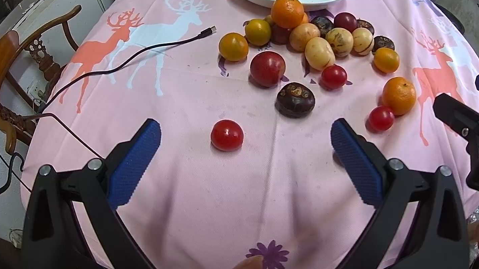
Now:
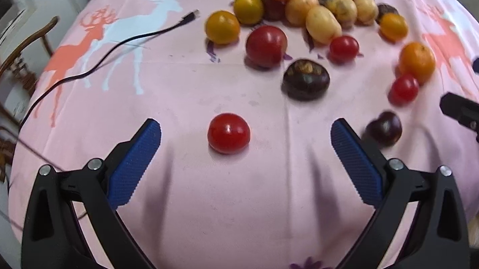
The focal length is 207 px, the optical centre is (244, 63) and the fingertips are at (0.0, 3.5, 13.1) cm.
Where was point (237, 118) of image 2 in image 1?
[235, 124]
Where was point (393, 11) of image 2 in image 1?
[389, 44]
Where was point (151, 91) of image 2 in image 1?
[170, 95]
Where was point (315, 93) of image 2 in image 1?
[300, 113]
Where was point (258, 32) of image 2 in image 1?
[262, 56]
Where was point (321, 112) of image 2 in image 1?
[303, 129]
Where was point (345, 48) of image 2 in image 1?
[334, 77]
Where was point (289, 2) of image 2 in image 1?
[293, 31]
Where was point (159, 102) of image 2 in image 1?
[175, 104]
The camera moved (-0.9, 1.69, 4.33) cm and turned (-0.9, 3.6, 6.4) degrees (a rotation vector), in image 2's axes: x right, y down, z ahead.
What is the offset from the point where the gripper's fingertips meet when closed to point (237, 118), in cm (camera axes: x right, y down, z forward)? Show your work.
Same point in image 1: (235, 124)
Lens distortion: small
Corrected for the turn = (235, 124) rotated by (0.9, -3.6, -6.4) degrees = (229, 122)
Parallax in x = 229 - 237 = -8 px, too small to triangulate
Estimated depth ≈ 14.5 cm
Right of the camera = (x - centre x) × depth / focal length = (237 - 244) × 14.5 / 207 = -0.5 cm
Down from the camera = (y - centre y) × depth / focal length = (118 - 63) × 14.5 / 207 = 3.9 cm
Offset = (right, down, depth) - fingertips = (-0.5, 3.9, 14.5) - (0.0, 3.5, 13.1) = (-0.5, 0.4, 1.4) cm
If I closed now, would that point be between the fingertips? maybe
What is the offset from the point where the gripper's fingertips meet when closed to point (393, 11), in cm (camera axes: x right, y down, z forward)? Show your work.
Same point in image 1: (389, 44)
Lens distortion: too large to triangulate
Estimated depth ≈ 23.0 cm
Right of the camera ≈ 21.1 cm
Down from the camera ≈ -7.4 cm
Offset = (right, down, depth) - fingertips = (21.1, -7.4, 23.0) - (0.0, 3.5, 13.1) = (21.1, -10.9, 9.9) cm
If I closed now, would that point be between the fingertips? no
